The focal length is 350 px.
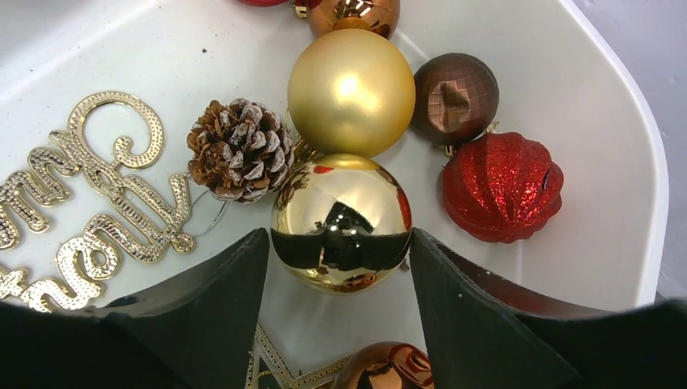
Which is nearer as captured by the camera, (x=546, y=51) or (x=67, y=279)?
(x=67, y=279)

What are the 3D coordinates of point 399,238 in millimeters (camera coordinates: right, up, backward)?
(21, -15, -127)

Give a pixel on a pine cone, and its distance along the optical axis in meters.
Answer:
(238, 149), 0.130 meters

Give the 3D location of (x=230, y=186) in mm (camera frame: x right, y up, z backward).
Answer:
(-41, 3, -129)

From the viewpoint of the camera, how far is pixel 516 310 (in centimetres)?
6.5

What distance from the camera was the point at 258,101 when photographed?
6.85 inches

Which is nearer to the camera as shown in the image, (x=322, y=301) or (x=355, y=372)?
(x=355, y=372)

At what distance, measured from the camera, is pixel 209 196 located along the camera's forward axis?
0.156 meters

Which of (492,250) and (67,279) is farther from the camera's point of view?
(492,250)

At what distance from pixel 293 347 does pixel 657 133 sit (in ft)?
0.610

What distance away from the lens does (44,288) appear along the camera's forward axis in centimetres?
13.0

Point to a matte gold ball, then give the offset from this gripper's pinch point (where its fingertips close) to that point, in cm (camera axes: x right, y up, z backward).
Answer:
(350, 91), offset (0.5, 5.9, 0.8)

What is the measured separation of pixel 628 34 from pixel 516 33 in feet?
0.153

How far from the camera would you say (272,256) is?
0.530 ft

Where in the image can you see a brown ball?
[456, 97]

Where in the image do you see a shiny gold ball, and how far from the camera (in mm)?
(340,220), 122 mm

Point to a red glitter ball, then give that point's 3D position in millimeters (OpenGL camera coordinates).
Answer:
[501,186], at (71, 4, -155)

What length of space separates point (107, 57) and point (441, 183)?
0.575 feet

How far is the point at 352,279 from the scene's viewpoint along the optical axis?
0.404 ft

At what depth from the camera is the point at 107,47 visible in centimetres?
15.7

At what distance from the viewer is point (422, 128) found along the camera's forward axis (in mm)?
181

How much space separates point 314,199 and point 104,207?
8.9cm
